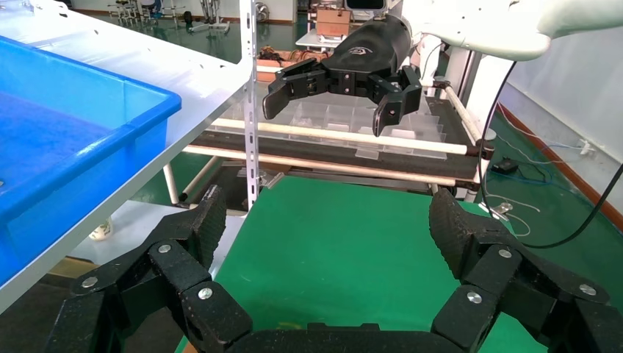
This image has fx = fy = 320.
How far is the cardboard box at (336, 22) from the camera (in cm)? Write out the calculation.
Physical size ≈ 32.0 cm
Edges: (317, 21), (349, 23)
Size in pixels = √((349 - 317)² + (23 - 21)²) = 32 px
Distance from the camera = focal length · physical size / size in pixels = 320 · 32.0 / 32 = 320.0 cm
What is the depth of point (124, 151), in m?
0.303
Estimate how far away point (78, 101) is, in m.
0.390
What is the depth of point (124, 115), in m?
0.383
